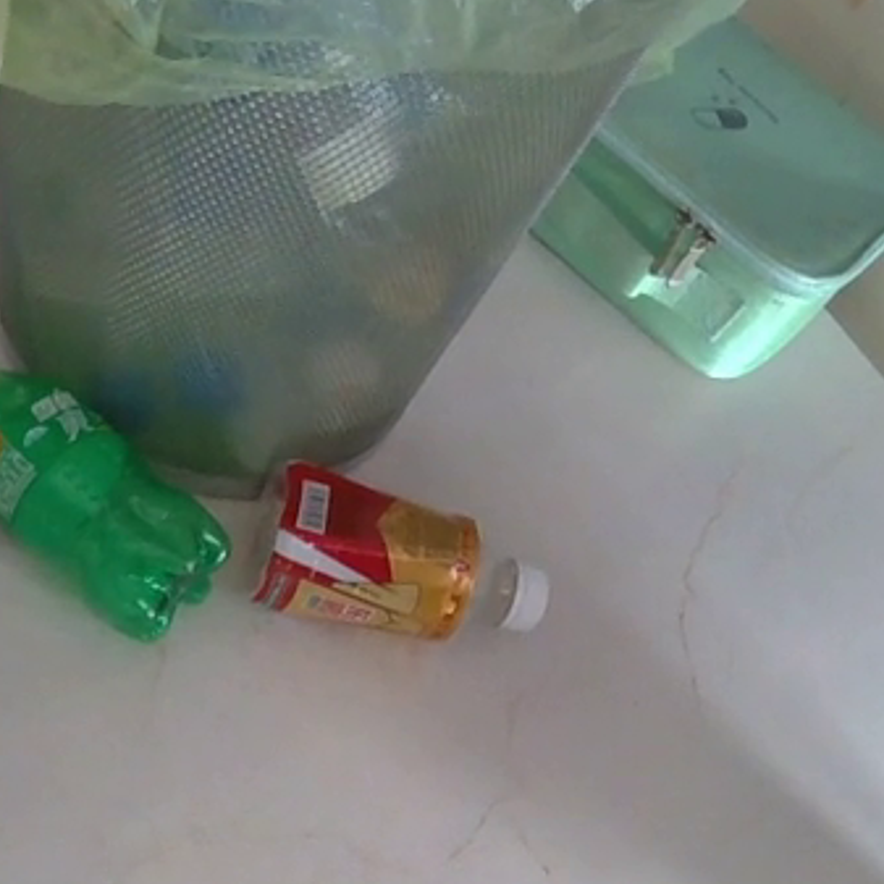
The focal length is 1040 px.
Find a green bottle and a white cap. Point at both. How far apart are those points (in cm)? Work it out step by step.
Green bottle: at (35, 457), depth: about 40.0 cm
White cap: at (531, 599), depth: about 46.3 cm
Offset in the image plane: about 21.0 cm
Depth offset = 46.3 - 40.0 = 6.3 cm
Total distance = sqrt(offset in the image plane^2 + depth offset^2) = sqrt(21.0^2 + 6.3^2) = 21.9 cm
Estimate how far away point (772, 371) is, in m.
0.672
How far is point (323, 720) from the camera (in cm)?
44.4
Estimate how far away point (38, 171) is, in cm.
36.5
